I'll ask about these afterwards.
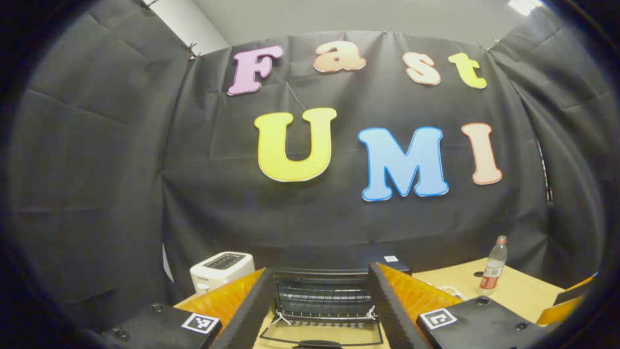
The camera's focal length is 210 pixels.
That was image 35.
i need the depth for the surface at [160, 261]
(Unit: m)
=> 0.702 m
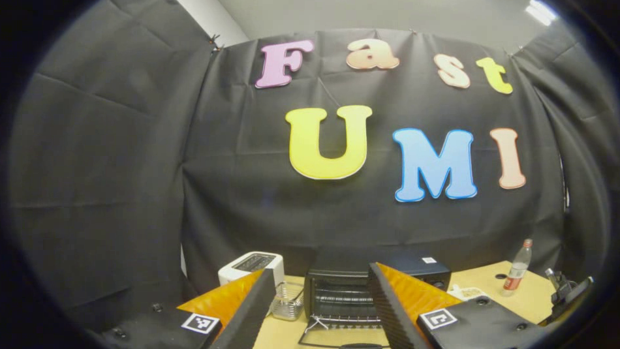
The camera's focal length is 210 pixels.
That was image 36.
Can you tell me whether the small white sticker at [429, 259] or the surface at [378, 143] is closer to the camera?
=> the small white sticker at [429, 259]
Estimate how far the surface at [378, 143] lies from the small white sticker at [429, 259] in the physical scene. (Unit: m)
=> 0.520 m
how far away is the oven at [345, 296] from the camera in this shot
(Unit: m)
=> 0.505 m
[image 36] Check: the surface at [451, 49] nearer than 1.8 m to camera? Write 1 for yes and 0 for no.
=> 1
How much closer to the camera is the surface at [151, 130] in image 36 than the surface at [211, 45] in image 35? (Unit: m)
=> 0.865 m
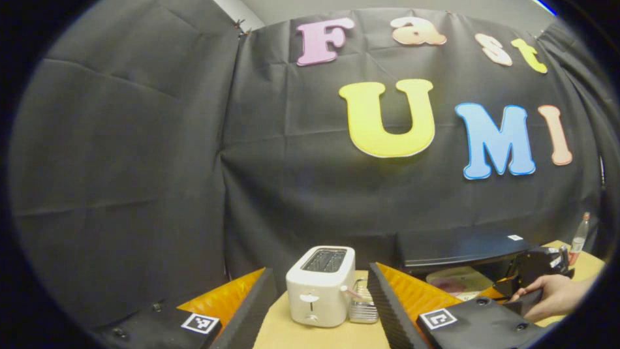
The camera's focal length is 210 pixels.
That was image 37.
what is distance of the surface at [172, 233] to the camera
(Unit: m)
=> 0.532 m
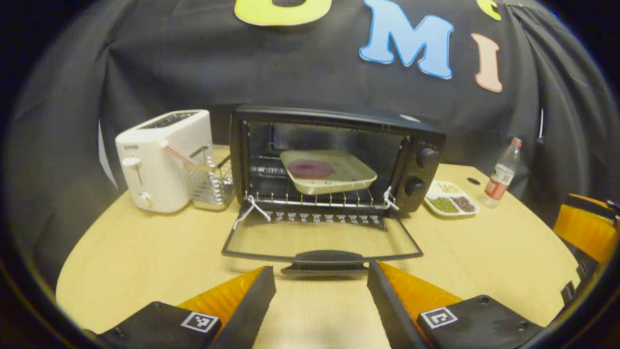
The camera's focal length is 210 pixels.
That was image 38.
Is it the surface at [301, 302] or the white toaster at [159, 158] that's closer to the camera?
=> the surface at [301, 302]
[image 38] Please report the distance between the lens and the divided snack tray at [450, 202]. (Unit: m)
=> 0.424 m
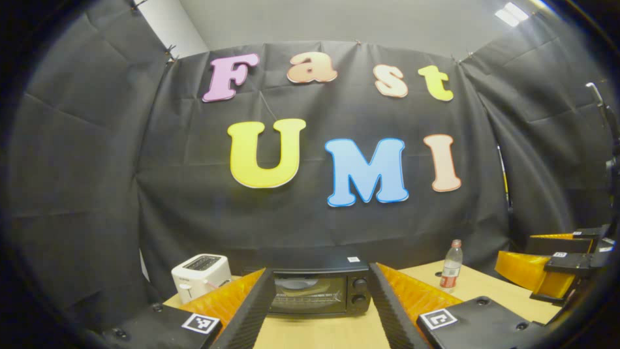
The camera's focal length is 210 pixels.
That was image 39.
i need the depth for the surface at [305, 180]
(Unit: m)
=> 0.878 m
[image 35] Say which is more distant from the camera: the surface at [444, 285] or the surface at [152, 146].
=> the surface at [152, 146]
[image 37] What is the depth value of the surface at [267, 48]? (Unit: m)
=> 0.903 m
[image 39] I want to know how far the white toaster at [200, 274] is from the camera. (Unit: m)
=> 0.477 m
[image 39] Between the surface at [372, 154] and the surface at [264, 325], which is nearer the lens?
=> the surface at [264, 325]
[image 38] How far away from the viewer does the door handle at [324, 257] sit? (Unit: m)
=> 0.255 m
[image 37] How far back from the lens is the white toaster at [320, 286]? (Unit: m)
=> 0.352 m
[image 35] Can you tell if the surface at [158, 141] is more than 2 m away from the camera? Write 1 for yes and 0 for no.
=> 0
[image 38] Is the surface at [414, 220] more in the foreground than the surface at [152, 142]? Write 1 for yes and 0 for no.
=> 0
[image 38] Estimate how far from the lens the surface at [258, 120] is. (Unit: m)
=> 0.288 m
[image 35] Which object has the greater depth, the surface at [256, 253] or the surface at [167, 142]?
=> the surface at [167, 142]
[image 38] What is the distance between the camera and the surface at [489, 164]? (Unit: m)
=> 0.722 m
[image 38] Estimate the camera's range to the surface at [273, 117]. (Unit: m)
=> 0.284 m
